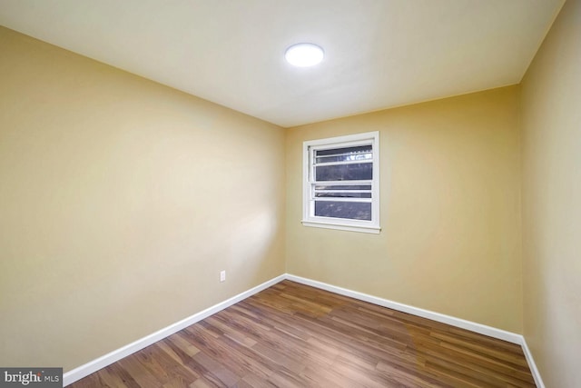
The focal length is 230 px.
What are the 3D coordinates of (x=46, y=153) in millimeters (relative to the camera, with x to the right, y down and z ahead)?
(-1679, -281, 1576)

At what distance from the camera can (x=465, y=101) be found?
2314 mm

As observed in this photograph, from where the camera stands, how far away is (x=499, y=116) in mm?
2156

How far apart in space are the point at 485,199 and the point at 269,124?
2.72 meters

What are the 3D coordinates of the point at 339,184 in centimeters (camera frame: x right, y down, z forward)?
(70, -14, 328)

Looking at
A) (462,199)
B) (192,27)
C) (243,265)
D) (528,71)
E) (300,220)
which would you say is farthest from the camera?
(300,220)

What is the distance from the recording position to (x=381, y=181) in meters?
2.83

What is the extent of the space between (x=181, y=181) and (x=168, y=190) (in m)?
0.16

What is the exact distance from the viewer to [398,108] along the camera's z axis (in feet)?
8.82

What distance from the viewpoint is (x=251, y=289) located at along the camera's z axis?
10.2 feet

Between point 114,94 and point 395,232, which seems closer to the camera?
point 114,94

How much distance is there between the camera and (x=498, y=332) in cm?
218

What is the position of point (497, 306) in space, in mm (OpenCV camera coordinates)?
(1976, 1072, 2180)

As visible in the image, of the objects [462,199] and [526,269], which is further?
[462,199]

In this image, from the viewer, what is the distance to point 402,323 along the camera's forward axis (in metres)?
2.43

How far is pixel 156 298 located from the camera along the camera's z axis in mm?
2156

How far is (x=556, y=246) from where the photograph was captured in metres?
1.37

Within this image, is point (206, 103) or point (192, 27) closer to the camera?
point (192, 27)

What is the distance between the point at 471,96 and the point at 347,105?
1.21 m

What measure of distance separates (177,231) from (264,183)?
138 centimetres

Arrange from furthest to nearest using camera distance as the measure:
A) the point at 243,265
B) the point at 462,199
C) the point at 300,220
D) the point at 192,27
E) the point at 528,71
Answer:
the point at 300,220 → the point at 243,265 → the point at 462,199 → the point at 528,71 → the point at 192,27

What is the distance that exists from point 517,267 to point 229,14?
3.08 meters

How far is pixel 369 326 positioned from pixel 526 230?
166 centimetres
